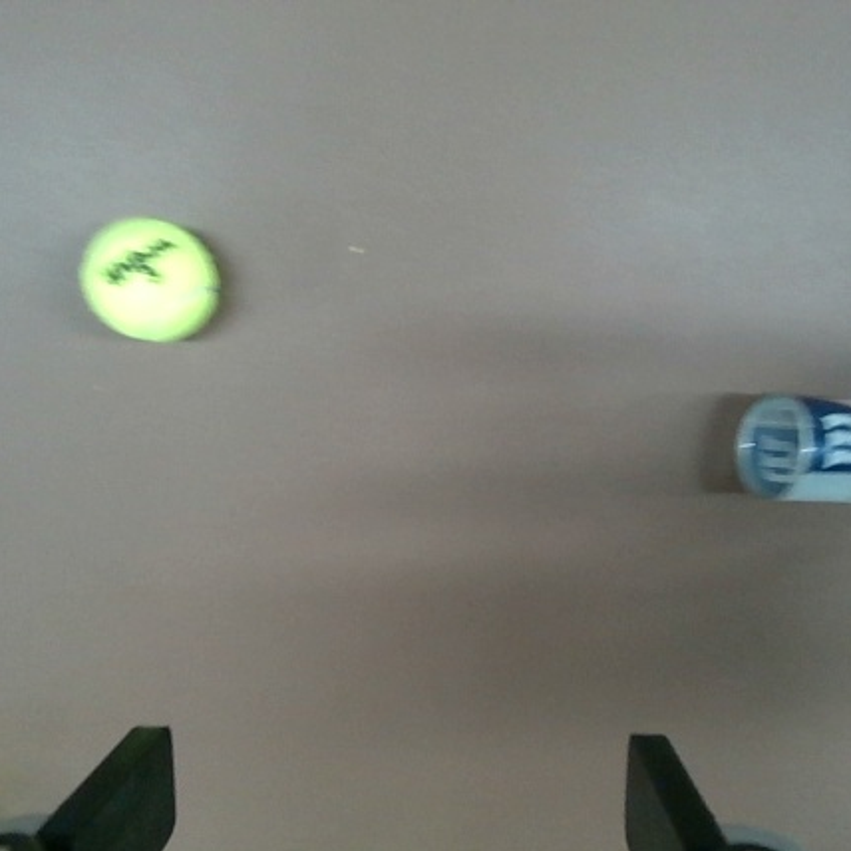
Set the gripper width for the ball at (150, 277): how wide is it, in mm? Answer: Approx. 73 millimeters.
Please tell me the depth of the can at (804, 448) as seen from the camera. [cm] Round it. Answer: Approx. 50 centimeters.
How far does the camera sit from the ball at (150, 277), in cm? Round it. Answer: Approx. 41 centimeters.
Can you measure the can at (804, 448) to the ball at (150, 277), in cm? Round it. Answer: Approx. 41 centimeters.
